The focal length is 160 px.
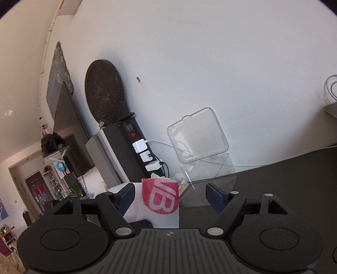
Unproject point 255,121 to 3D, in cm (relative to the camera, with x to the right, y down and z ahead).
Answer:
(30.2, -9.1, 49.1)

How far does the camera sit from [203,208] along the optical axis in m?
0.498

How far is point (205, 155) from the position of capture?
666 mm

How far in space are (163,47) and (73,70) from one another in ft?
3.199

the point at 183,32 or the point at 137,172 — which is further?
the point at 137,172

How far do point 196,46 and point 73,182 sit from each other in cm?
246.9

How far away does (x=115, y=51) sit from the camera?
71.1 centimetres

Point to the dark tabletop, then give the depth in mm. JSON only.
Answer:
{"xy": [284, 181], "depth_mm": 374}

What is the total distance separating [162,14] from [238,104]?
0.501 meters

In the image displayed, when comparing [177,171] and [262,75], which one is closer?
[262,75]

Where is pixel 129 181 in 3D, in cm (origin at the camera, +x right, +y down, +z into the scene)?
(-19.4, 16.0, 71.2)

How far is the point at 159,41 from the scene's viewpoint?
0.560m

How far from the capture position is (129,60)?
687 mm

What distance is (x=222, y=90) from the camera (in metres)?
0.519

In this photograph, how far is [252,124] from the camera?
0.502 m

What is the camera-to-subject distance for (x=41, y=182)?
494.3 cm

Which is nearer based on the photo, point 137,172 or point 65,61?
point 137,172

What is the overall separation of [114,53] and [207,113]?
617 millimetres
